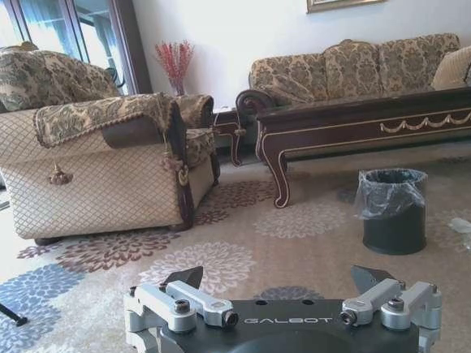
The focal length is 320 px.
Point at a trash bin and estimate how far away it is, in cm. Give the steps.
Position in the image: (391, 198)
Edges: (356, 211), (424, 212)
Size in pixels = sqrt((424 - 356)**2 + (212 - 211)**2) = 68 px
True size ~ 22.5 cm
Depth = focal length * true size / size in pixels = 320 * 22.5 / 68 = 105.9 cm
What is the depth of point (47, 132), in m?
1.314
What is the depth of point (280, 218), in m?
1.610
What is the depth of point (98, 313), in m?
1.020
